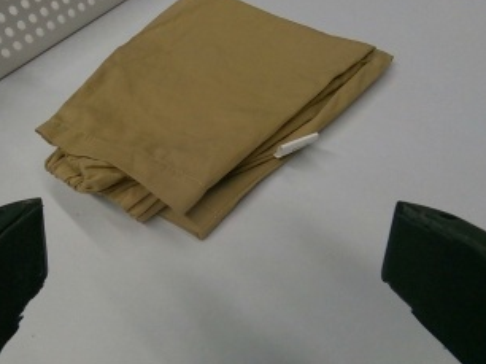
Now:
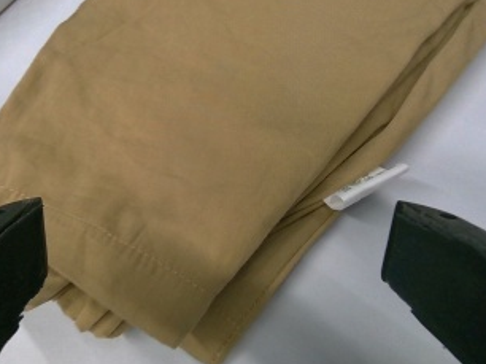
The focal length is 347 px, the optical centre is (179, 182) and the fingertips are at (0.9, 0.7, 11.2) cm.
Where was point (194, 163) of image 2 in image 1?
[199, 128]
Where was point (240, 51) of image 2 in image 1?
[232, 74]
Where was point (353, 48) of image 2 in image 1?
[297, 77]
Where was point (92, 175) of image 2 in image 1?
[135, 131]
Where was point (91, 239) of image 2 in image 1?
[137, 156]
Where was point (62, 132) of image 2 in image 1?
[117, 108]
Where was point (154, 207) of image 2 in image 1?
[175, 146]
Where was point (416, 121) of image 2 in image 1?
[328, 119]
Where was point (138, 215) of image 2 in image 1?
[165, 149]
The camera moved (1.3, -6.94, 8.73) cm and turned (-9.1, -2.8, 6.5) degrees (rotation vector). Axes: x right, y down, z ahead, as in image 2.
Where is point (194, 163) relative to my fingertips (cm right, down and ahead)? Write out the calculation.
Same point in image 1: (199, 128)
Lens distortion: small
With the camera's turn undone = (199, 128) rotated by (9.1, 2.8, -6.5) degrees = (207, 66)
Disparity in y = 66 - 163 = -97 px
Pixels from centre = 66 - 182 = -116 px
Depth = (focal length * move down - pixels from centre * move ahead) / disparity = (347 * (-6.94) - (-116) * 8.73) / (-97) = (-2408.18 - (-1012.68)) / (-97) = -1395.5 / (-97) = 14.4 cm
Right of the camera = (x - centre x) * depth / focal length = (194 - 179) * 14.4 / 347 = 0.6 cm
Down from the camera = (y - centre y) * depth / focal length = (163 - 182) * 14.4 / 347 = -0.8 cm
From the fingertips = (right, down, depth) - fingertips = (0.6, -0.8, 14.4) - (0.9, 0.7, 11.2) = (-0.3, -1.5, 3.2) cm
Between the fingers? no
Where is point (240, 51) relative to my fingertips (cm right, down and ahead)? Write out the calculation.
Same point in image 1: (232, 74)
Lens distortion: small
With the camera's turn undone = (232, 74) rotated by (9.1, 2.8, -6.5) degrees = (237, 2)
Disparity in y = 2 - 51 = -49 px
Pixels from centre = 2 - 182 = -180 px
Depth = (focal length * move down - pixels from centre * move ahead) / disparity = (347 * (-6.94) - (-180) * 8.73) / (-49) = (-2408.18 - (-1571.4)) / (-49) = -836.78 / (-49) = 17.1 cm
Right of the camera = (x - centre x) * depth / focal length = (240 - 179) * 17.1 / 347 = 3.0 cm
Down from the camera = (y - centre y) * depth / focal length = (51 - 182) * 17.1 / 347 = -6.5 cm
From the fingertips = (right, down, depth) - fingertips = (3.0, -6.5, 17.1) - (0.9, 0.7, 11.2) = (2.1, -7.2, 5.9) cm
Between the fingers? no
